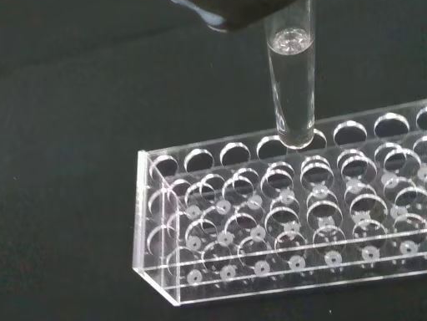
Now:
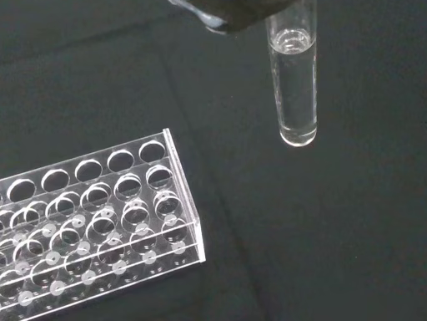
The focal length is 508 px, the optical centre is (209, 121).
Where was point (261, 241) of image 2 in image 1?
out of view
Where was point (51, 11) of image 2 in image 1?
out of view
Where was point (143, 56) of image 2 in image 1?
out of view
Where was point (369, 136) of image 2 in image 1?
out of view
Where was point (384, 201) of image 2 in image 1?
out of view
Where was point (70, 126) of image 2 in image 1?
[375, 85]
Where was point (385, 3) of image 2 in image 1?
out of view
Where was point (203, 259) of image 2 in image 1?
out of view
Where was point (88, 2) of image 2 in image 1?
out of view
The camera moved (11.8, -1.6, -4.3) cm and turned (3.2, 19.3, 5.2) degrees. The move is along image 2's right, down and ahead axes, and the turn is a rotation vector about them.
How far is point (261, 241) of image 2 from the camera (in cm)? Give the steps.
Match in image 1: out of view, so can't triangulate
Depth ≈ 40.8 cm
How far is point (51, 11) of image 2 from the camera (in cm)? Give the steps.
Match in image 1: out of view, so can't triangulate
Depth ≈ 57.4 cm
